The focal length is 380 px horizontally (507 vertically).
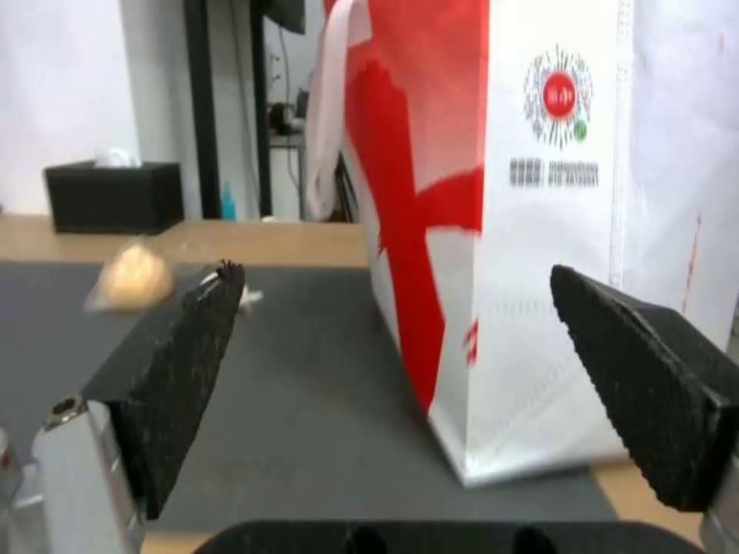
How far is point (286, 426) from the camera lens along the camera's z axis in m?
0.316

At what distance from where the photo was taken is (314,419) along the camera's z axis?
32.3cm

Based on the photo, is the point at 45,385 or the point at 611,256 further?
the point at 45,385

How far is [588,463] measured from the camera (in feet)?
0.916

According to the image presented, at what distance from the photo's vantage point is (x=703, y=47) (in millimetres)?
218

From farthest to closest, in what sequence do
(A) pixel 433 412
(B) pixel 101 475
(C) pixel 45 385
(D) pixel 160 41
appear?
(D) pixel 160 41
(C) pixel 45 385
(A) pixel 433 412
(B) pixel 101 475

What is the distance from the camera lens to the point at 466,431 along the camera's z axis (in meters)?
0.255

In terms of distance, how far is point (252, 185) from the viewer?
1.512 metres

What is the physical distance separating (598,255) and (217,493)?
0.925ft

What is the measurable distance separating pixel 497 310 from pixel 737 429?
0.169 metres

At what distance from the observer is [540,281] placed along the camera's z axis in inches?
9.26

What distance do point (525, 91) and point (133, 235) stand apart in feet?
2.449

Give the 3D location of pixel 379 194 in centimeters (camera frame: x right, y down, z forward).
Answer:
(0.7, -4.8, 28.1)

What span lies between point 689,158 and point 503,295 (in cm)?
13.2

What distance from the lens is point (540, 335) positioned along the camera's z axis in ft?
0.798

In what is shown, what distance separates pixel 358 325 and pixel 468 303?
0.233 metres

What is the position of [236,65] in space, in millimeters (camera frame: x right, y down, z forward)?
(-451, -546, 1262)

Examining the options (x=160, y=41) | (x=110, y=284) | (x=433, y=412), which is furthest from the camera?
(x=160, y=41)

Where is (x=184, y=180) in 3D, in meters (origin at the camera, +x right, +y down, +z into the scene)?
(-0.503, -0.201, 1.011)

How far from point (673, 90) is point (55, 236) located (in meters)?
0.930

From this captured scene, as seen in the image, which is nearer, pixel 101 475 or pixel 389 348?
pixel 101 475

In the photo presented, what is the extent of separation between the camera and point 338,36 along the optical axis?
0.264 meters
